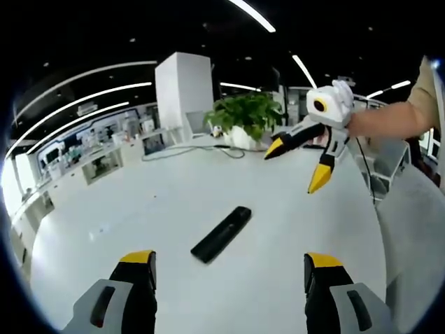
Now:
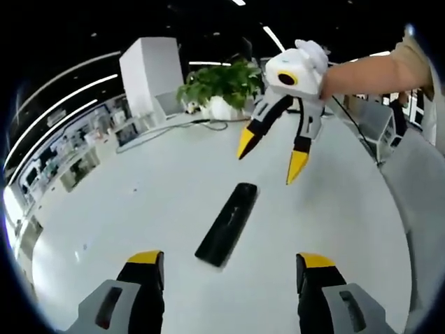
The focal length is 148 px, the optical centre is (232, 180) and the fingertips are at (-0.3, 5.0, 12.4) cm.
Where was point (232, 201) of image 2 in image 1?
[230, 218]
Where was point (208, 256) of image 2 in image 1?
[200, 254]
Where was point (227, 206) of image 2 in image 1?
[224, 222]
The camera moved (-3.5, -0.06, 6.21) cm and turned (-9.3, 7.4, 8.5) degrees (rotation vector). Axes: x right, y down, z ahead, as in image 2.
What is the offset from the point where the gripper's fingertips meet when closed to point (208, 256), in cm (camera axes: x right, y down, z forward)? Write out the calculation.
In image 1: (200, 254)
Lens distortion: too large to triangulate
Depth by eye ≈ 16.1 cm
Right of the camera ≈ -2.9 cm
Down from the camera ≈ 9.2 cm
Offset = (right, down, depth) − fingertips = (-2.9, 9.2, 16.1) − (-0.3, 5.0, 12.4) = (-2.6, 4.2, 3.7) cm
Between the fingers? no
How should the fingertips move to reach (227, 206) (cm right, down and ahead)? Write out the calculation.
In image 1: (224, 222)
Lens distortion: small
With the camera's turn undone = (224, 222) rotated by (9.3, -7.4, -8.5) degrees = (210, 199)
Disparity in x = 210 − 227 = -17 px
Pixels from centre = 210 − 232 = -22 px
Depth = (focal length × move right − pixels from centre × move ahead) ÷ disparity = (148 × (-3.5) − (-22) × 6.21) ÷ (-17) = (-518 − (-136.62)) ÷ (-17) = -381.38 ÷ (-17) = 22.4 cm
Right of the camera = (x − centre x) × depth ÷ focal length = (227 − 232) × 22.4 ÷ 148 = -0.8 cm
Down from the camera = (y − centre y) × depth ÷ focal length = (206 − 180) × 22.4 ÷ 148 = 3.9 cm
Offset = (right, down, depth) − fingertips = (-0.8, 3.9, 22.4) − (-0.3, 5.0, 12.4) = (-0.5, -1.1, 10.0) cm
Between the fingers? no
